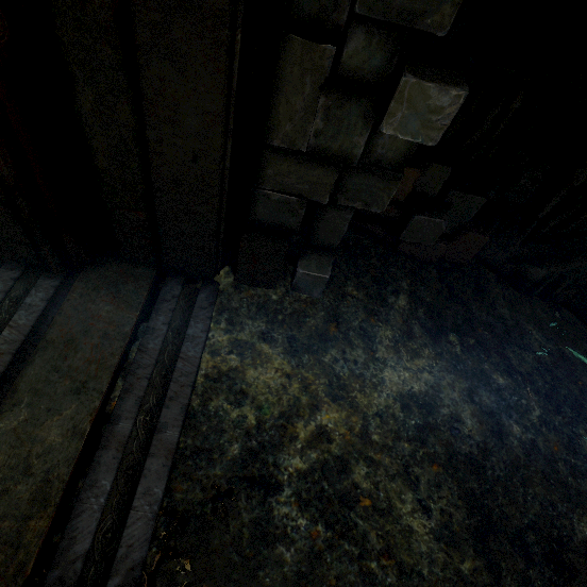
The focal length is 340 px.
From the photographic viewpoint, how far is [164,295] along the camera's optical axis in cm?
294

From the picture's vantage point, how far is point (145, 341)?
2.65 metres

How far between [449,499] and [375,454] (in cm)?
60

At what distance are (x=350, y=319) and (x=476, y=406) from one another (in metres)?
1.37

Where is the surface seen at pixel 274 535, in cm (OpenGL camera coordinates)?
(-12, -156, -214)

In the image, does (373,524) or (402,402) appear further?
(402,402)

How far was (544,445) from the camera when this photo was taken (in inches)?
121

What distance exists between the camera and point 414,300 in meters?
3.63

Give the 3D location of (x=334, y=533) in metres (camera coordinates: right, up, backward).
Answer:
(0.27, -1.59, -2.23)

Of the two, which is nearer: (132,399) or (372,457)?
(132,399)

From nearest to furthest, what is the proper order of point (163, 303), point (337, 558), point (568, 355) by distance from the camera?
point (337, 558), point (163, 303), point (568, 355)

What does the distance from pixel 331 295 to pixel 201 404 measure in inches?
60.5

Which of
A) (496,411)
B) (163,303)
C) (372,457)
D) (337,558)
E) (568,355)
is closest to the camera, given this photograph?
(337,558)

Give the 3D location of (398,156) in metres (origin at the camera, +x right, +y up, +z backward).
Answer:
(0.72, 0.95, -2.44)

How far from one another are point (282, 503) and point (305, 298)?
5.49ft

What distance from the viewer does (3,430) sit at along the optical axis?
2.07 metres

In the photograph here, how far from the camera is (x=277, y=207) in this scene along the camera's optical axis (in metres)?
2.72

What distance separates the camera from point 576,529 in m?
2.67

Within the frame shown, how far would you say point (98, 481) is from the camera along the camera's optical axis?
6.70ft

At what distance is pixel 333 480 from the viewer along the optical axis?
2.43m

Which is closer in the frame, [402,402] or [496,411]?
[402,402]

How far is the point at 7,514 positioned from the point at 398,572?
240 centimetres

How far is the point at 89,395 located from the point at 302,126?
2342 mm
